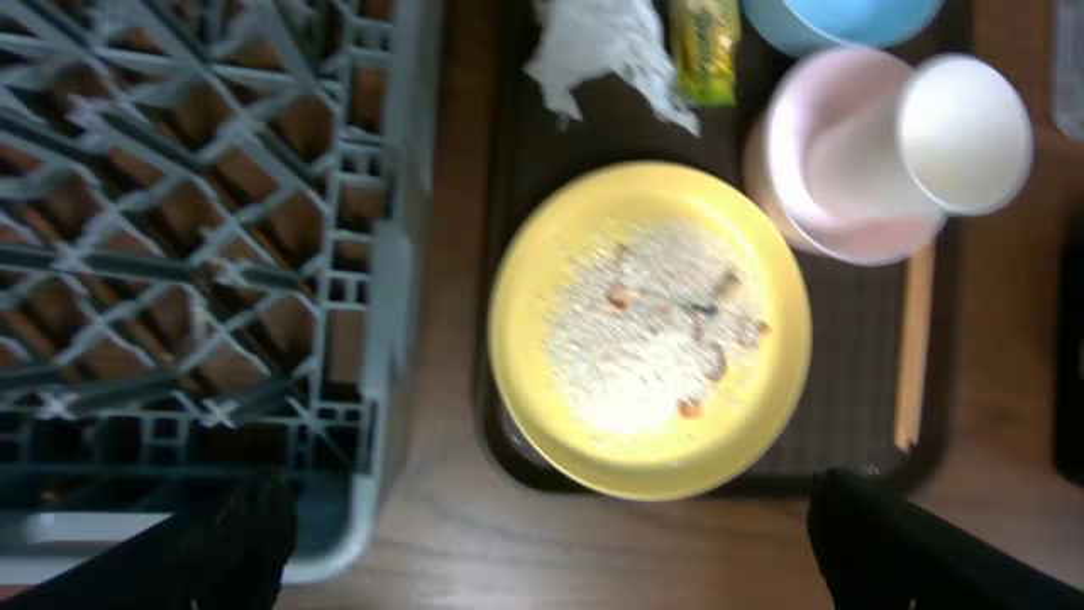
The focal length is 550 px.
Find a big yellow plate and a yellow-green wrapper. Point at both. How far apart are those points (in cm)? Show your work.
Big yellow plate: pixel (664, 466), depth ~ 32.0 cm
Yellow-green wrapper: pixel (717, 36), depth ~ 31.9 cm
Gap in the image plane ~ 25.3 cm
Depth gap = 32.0 - 31.9 = 0.1 cm
Straight-line distance = sqrt(gap in the image plane**2 + depth gap**2) = sqrt(25.3**2 + 0.1**2) = 25.3 cm
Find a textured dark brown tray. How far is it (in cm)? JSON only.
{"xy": [868, 426], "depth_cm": 34.7}
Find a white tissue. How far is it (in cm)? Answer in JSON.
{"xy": [600, 33], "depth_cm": 29.7}
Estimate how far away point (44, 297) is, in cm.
26.9
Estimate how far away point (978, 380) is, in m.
0.363
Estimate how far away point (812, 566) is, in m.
0.341
